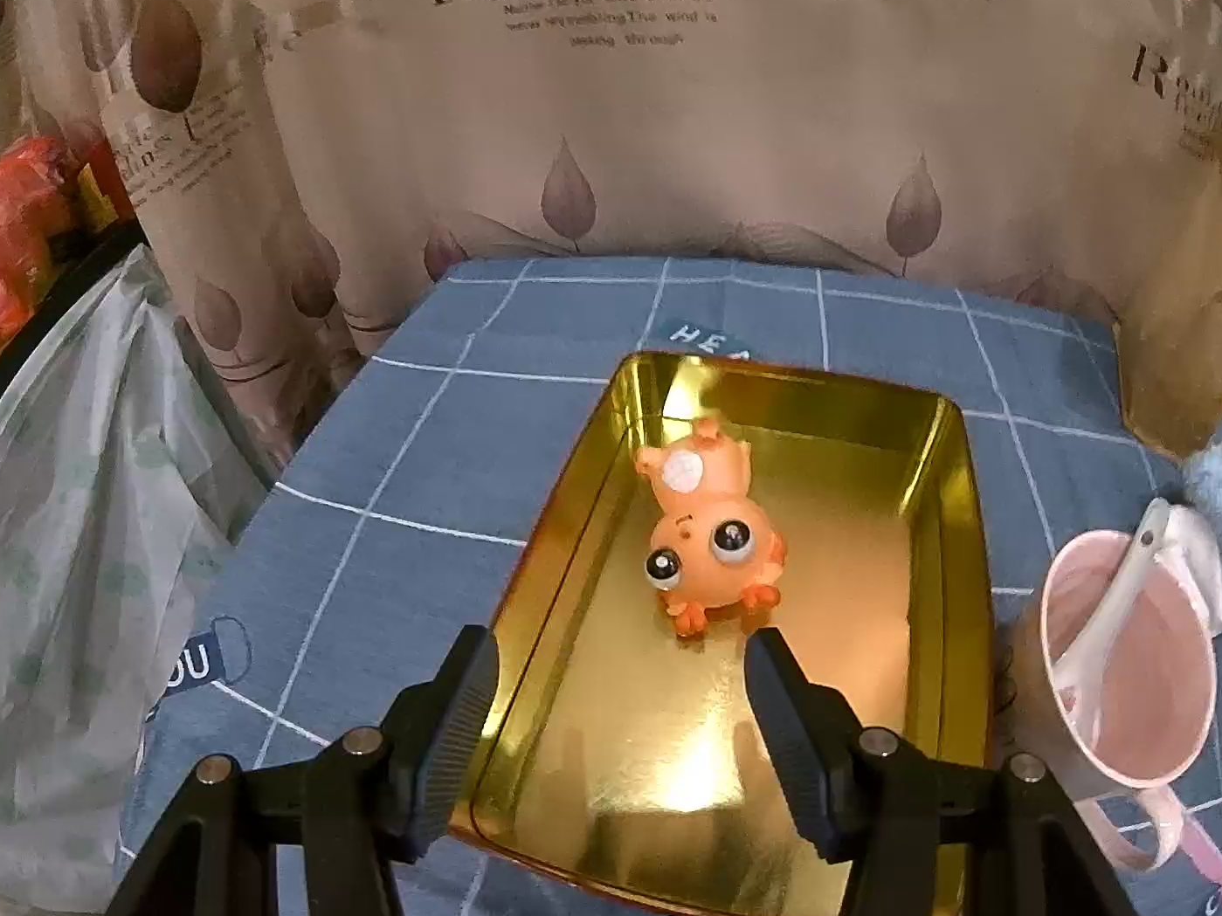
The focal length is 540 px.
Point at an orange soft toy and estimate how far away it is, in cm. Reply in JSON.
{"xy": [718, 553], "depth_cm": 19.4}
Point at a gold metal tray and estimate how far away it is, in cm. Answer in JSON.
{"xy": [621, 774], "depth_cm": 18.5}
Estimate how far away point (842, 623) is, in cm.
21.4
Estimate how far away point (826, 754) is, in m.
0.072
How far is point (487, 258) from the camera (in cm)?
46.4
